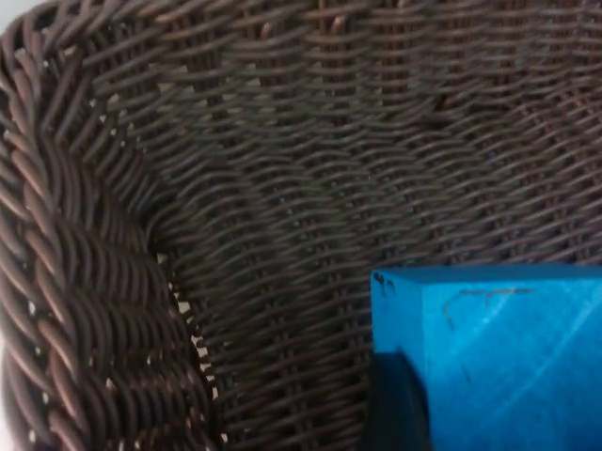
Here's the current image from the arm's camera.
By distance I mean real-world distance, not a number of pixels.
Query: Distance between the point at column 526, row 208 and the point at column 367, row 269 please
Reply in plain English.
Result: The estimated distance from the point at column 367, row 269 to the point at column 526, row 208 is 66 mm.
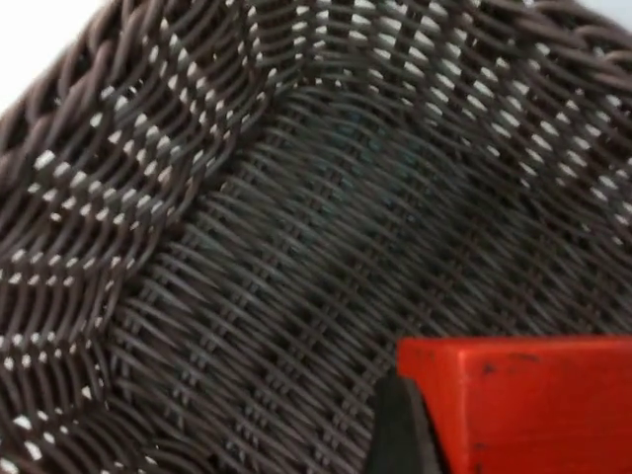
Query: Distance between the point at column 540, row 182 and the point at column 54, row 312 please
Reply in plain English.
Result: The estimated distance from the point at column 54, row 312 to the point at column 540, row 182 is 148 mm.
